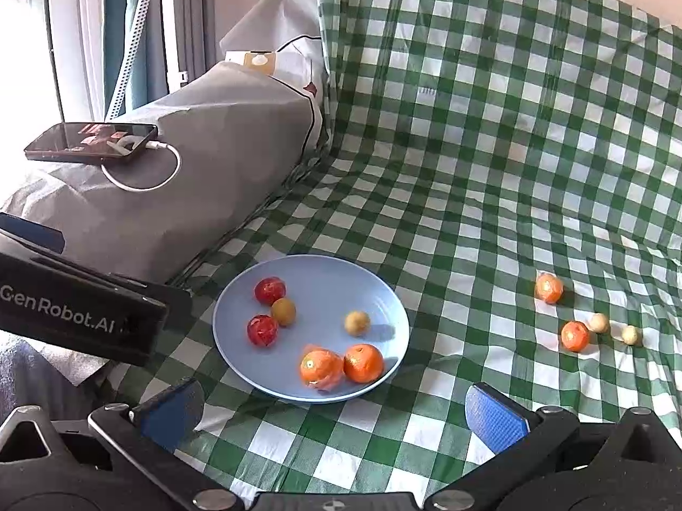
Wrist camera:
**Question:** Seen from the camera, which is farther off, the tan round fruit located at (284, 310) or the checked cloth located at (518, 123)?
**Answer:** The checked cloth.

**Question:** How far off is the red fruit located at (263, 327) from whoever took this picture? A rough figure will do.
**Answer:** About 384 mm.

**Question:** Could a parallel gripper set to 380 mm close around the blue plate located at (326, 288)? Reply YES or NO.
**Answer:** YES.

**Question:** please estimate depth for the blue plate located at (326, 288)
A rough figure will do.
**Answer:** About 457 mm.

